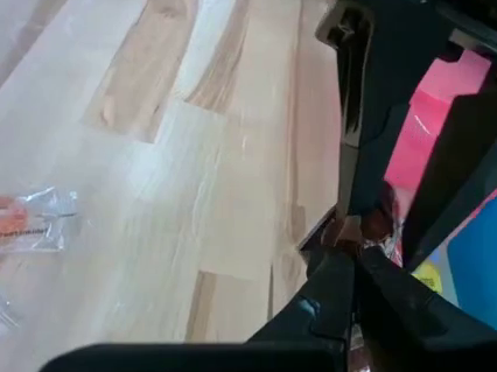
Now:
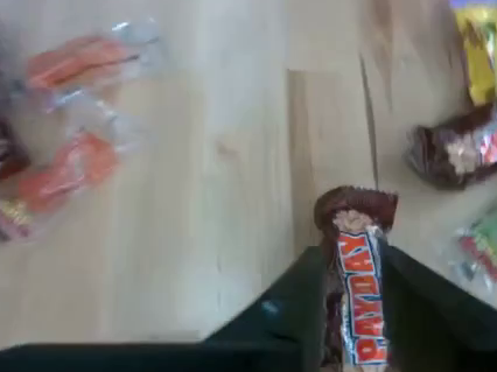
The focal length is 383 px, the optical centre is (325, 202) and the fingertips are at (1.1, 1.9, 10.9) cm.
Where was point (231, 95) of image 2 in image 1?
[134, 289]
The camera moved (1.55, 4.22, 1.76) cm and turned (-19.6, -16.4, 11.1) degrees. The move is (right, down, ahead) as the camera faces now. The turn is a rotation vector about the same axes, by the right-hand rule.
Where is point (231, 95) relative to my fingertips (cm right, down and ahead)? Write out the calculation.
Match in image 1: (134, 289)
Lens distortion: small
Without the rotation = (134, 289) rotated by (19.6, 16.4, -11.1) degrees = (266, 176)
Disparity in y = 176 - 95 = 81 px
Pixels from centre = 176 - 202 = -26 px
Depth = (focal length * move down - pixels from centre * move ahead) / disparity = (383 * 4.22 - (-26) * 1.76) / 81 = (1616.26 - (-45.76)) / 81 = 1662.02 / 81 = 20.5 cm
Right of the camera = (x - centre x) * depth / focal length = (231 - 325) * 20.5 / 383 = -5.0 cm
Down from the camera = (y - centre y) * depth / focal length = (95 - 202) * 20.5 / 383 = -5.7 cm
Offset = (right, down, depth) - fingertips = (-5.0, -5.7, 20.5) - (1.1, 1.9, 10.9) = (-6.1, -7.6, 9.6) cm
Between the fingers? no
